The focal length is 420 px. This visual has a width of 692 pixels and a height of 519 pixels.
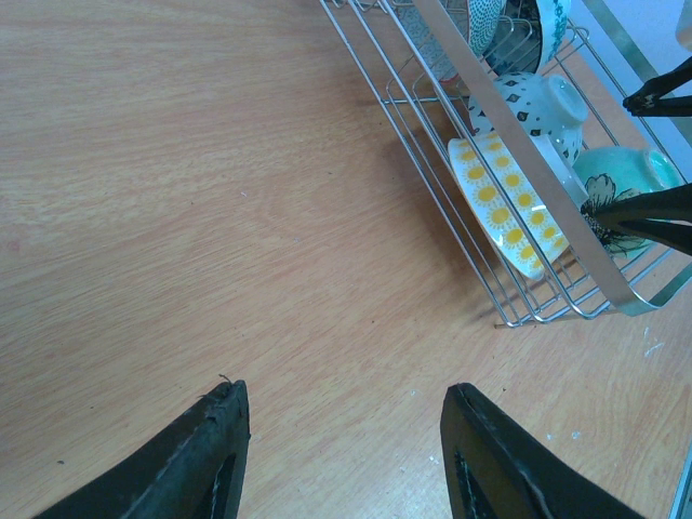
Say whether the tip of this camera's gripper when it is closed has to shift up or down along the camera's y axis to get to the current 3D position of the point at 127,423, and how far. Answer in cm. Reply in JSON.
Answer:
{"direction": "down", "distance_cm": 4.0}

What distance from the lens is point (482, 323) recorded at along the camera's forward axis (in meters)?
0.32

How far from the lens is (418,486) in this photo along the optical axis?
0.24m

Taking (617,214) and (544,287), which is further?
(544,287)

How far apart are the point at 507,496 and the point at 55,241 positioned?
0.22 metres

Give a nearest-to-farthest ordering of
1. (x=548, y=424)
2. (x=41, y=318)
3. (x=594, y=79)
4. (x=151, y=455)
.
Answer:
1. (x=151, y=455)
2. (x=41, y=318)
3. (x=548, y=424)
4. (x=594, y=79)

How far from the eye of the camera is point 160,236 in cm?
22.7

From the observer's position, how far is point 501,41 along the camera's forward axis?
37.4 centimetres

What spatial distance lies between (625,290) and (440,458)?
14.1 cm

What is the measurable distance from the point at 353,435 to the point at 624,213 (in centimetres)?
20.6

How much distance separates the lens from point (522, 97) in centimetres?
34.5

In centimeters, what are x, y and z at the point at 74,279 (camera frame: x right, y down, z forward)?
(-12.7, 1.1, 19.8)

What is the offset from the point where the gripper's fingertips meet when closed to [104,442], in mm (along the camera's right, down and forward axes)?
(-102, 45, 82)

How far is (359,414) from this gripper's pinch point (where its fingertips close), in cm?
15.3

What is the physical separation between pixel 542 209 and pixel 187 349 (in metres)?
0.23

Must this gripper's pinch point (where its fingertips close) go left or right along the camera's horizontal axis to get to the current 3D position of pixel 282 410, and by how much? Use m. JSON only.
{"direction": "left", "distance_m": 0.032}

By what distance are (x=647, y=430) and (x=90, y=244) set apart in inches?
17.24

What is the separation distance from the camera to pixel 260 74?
31.5 centimetres

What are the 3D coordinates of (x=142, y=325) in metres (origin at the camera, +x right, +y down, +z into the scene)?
(-0.097, 0.034, 0.204)

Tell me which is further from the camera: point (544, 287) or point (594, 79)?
point (594, 79)

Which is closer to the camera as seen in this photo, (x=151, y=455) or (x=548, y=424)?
(x=151, y=455)

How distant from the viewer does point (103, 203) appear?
22.0cm

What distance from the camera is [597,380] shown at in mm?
352

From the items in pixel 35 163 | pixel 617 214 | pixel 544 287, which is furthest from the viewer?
pixel 544 287

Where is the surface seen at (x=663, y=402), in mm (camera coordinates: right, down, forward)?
(293, 134, 384)

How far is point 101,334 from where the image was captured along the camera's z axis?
19.4 cm

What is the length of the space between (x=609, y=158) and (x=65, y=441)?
1.437 feet
